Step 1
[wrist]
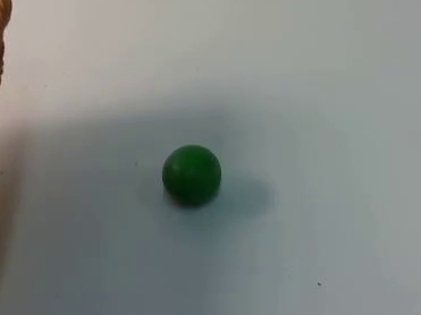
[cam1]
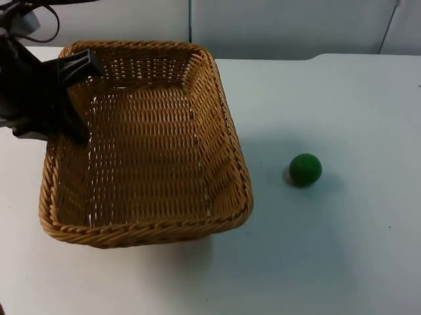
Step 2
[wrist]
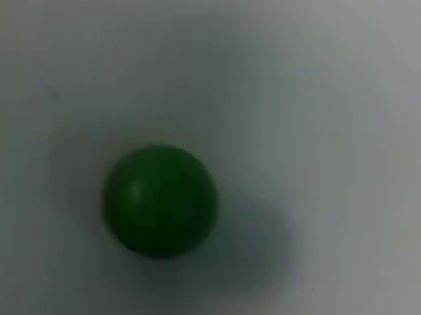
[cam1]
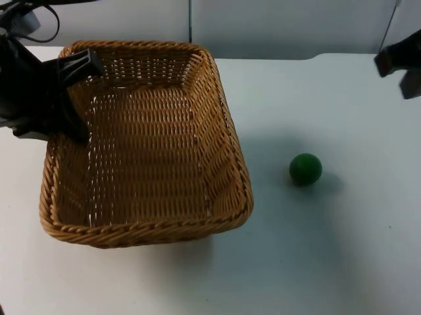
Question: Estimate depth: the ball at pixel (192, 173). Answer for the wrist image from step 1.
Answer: About 0.501 m.

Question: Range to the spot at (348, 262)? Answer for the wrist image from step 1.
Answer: The spot at (348, 262) sits about 0.469 m away.

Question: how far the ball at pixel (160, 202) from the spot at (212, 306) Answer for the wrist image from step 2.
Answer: I'd say 0.059 m.

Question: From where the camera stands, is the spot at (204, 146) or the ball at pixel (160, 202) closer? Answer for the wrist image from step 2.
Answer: Pretty sure it's the ball at pixel (160, 202).

